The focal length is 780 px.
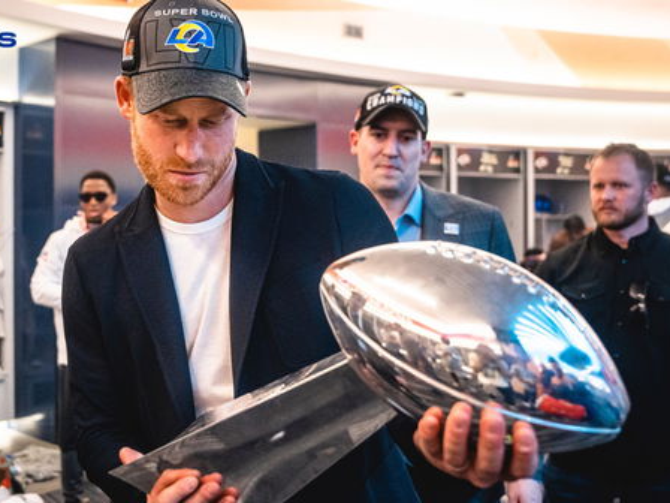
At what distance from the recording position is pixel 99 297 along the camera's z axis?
1.00 meters

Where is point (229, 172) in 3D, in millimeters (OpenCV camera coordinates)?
(-140, -105, 1034)

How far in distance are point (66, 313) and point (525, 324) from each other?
68 cm

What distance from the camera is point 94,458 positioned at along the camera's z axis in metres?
0.98

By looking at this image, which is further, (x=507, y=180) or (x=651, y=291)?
(x=507, y=180)

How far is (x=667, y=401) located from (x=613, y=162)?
784 millimetres

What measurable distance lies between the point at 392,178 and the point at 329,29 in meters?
4.48

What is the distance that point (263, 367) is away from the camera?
3.08ft

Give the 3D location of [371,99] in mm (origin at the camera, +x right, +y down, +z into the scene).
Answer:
(107, -446, 2297)

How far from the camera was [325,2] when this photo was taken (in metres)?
6.21

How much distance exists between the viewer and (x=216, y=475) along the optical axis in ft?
2.48

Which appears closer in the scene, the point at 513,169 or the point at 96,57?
the point at 96,57

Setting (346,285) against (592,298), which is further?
(592,298)

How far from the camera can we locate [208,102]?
94cm

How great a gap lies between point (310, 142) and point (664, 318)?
4.67m

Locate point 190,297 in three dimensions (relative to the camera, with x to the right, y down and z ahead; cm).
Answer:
(-19, 6, 100)

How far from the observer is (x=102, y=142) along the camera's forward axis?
205 inches

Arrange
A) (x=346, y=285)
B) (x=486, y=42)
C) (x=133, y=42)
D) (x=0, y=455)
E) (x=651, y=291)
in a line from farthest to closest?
(x=486, y=42) > (x=0, y=455) > (x=651, y=291) > (x=133, y=42) > (x=346, y=285)

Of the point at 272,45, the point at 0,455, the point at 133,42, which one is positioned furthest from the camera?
the point at 272,45

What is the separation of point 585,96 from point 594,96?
101mm

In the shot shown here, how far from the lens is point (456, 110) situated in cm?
785

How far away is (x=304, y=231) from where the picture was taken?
100cm

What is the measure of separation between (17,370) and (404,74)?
3.84m
